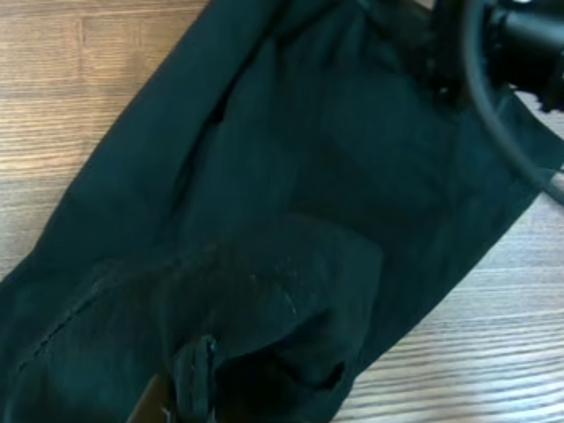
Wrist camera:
**How far off is pixel (135, 241) from whoever took this picture?
Options: 0.194 m | 0.324 m**
0.324 m

**From the viewpoint of this shot, is pixel (451, 178) under 0.9 m away?
Options: No | Yes**
Yes

**What's the distance from my viewpoint to pixel (348, 101)?
Options: 0.372 m | 0.757 m | 0.531 m**
0.372 m

**is pixel (403, 274) closer than 0.2 m to the camera
Options: Yes | No**
No

**Give me the range from the camera to pixel (314, 124).
Options: 0.163 m | 0.366 m | 0.109 m | 0.244 m**
0.366 m

**Give an estimate of the distance between pixel (392, 189) and pixel (216, 52).
Options: 0.087 m | 0.050 m | 0.029 m | 0.152 m**
0.152 m

**How much distance lies between pixel (403, 274) and pixel (135, 241), point to point?
Options: 0.184 m | 0.095 m | 0.356 m | 0.688 m**
0.184 m

**From the camera, how far is pixel (392, 189)?
Options: 0.255 m | 0.381 m | 0.570 m**
0.381 m

